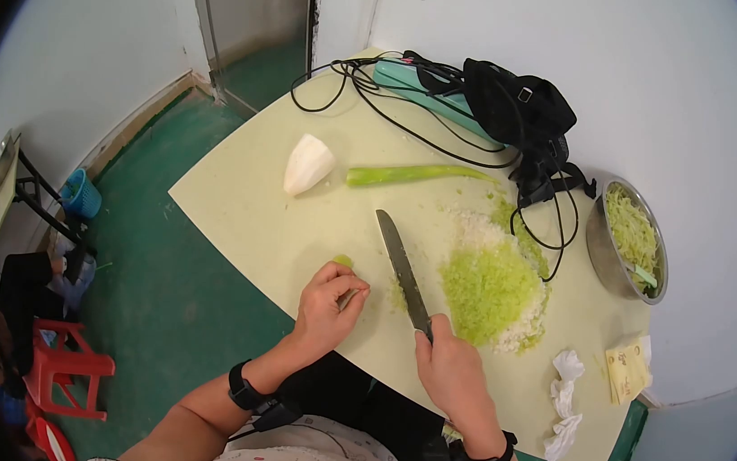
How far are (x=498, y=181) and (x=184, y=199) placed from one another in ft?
1.79

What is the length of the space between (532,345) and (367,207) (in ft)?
1.10

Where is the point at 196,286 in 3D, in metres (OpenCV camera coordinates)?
(-0.710, 0.231, 0.965)

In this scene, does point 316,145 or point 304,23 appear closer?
point 316,145

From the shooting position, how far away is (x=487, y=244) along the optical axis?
0.37 metres

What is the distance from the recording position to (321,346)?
281mm

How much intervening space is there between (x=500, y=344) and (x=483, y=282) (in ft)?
0.32

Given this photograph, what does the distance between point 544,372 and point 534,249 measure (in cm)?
20.9

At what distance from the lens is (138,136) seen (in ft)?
3.90

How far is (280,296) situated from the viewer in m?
0.34

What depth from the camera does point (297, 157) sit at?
1.216 ft

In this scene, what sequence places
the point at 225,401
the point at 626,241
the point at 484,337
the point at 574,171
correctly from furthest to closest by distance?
the point at 574,171
the point at 626,241
the point at 484,337
the point at 225,401

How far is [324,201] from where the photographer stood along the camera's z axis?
40.2 cm

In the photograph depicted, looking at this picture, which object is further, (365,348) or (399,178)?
(399,178)

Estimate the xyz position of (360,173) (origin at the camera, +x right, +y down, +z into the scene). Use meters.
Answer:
(-0.012, -0.083, 0.400)

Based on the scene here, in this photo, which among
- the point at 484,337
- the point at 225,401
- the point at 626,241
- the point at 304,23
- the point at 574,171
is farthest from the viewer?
the point at 304,23

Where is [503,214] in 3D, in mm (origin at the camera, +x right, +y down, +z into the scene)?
(228, -27, 428)

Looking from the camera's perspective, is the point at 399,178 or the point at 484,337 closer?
the point at 484,337

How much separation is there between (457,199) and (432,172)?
0.06 metres

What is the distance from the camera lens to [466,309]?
13.79 inches

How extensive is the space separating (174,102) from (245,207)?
5.397ft

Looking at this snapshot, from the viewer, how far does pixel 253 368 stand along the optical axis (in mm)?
276

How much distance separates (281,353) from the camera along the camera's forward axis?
284 mm
